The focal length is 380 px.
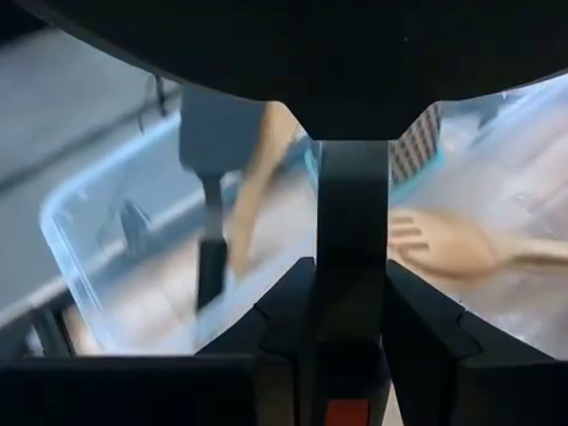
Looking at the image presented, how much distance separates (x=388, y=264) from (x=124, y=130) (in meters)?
1.897

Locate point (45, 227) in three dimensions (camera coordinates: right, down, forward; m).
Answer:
(-0.191, 0.012, 0.320)

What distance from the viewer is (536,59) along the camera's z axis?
62 millimetres

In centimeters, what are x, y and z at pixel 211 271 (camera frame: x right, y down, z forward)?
(-6.7, 5.4, 36.1)

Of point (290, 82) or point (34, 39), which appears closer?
point (290, 82)

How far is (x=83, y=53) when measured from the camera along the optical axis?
2.139m

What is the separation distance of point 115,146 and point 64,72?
66.7 centimetres

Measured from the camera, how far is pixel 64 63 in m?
2.115

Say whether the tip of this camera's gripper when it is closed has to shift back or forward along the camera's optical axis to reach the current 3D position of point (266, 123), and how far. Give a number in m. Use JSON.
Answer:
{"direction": "forward", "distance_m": 0.249}

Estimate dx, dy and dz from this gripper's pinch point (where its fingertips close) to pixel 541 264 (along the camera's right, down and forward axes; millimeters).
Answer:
(195, 22, 192)

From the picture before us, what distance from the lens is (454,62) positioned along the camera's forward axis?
0.209 feet

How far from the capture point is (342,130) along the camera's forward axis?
0.080m

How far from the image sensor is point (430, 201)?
449 millimetres

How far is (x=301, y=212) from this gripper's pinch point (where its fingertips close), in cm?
35.8

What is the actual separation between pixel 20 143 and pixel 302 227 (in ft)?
6.193

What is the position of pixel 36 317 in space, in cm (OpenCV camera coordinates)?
(-26.6, 11.3, 42.6)

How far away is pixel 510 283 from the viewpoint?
0.387 m

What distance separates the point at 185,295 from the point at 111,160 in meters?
0.167

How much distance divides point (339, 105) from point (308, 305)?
4.0 centimetres

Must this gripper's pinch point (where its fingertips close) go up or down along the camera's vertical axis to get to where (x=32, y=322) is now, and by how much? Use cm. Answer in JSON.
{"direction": "down", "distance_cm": 9.7}

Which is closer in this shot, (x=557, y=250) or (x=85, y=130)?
(x=557, y=250)

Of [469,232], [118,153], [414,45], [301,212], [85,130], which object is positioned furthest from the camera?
[85,130]

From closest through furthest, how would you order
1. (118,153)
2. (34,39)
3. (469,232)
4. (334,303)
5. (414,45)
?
(414,45)
(334,303)
(469,232)
(118,153)
(34,39)

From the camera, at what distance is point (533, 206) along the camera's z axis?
42.7cm

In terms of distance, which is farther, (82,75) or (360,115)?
(82,75)

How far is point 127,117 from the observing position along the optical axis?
1840 millimetres

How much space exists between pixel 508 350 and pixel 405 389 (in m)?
0.025
